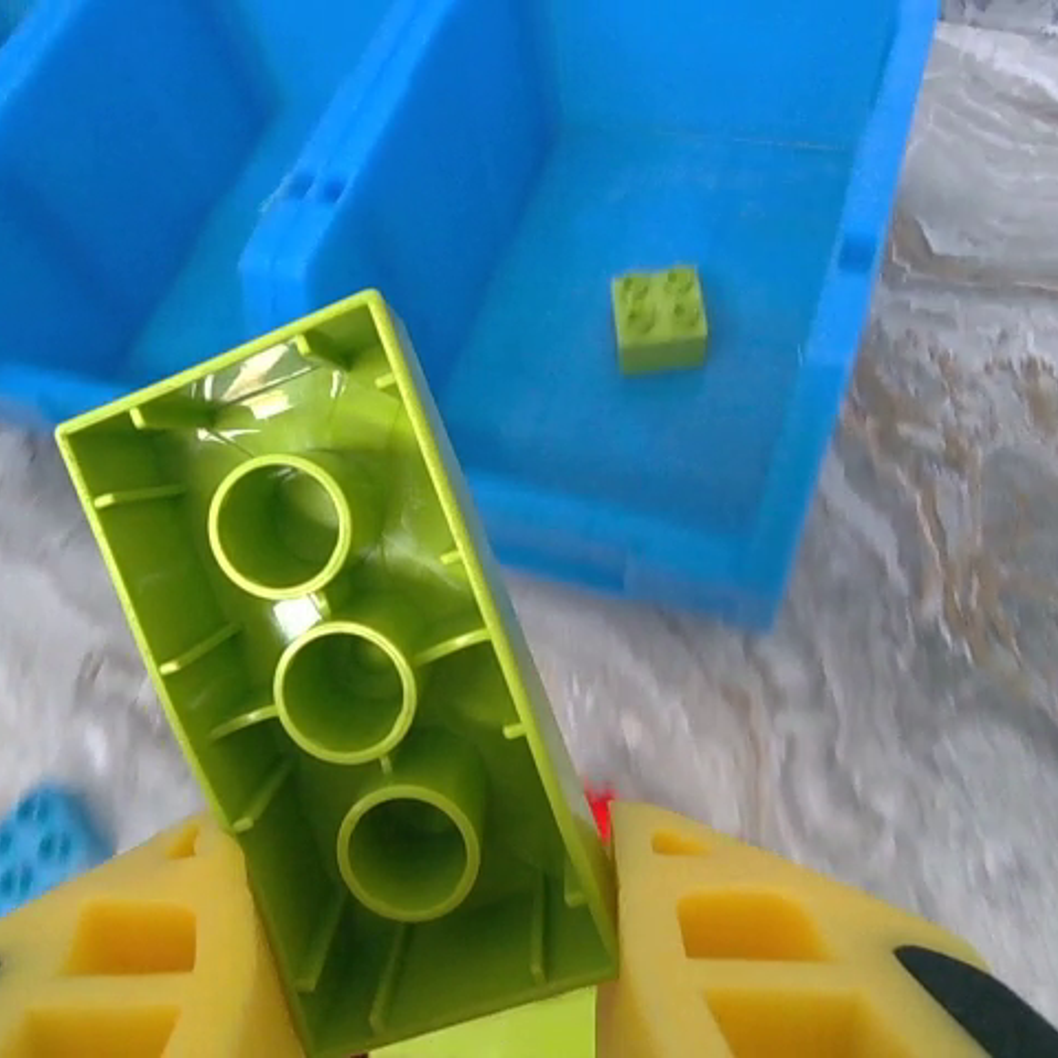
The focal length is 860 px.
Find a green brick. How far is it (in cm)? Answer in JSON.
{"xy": [276, 497], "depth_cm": 8.3}
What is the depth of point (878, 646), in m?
0.267
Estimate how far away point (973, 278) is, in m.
0.317
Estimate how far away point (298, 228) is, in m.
0.244
